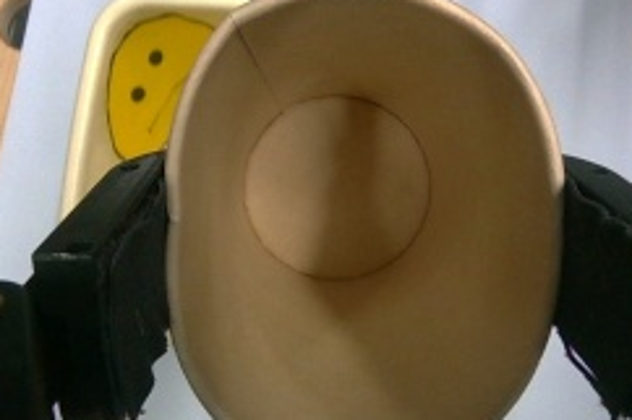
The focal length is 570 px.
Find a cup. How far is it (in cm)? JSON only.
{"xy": [356, 212], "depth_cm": 16.0}
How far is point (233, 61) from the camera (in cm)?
9.6
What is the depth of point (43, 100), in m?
0.422
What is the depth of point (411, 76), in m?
0.120
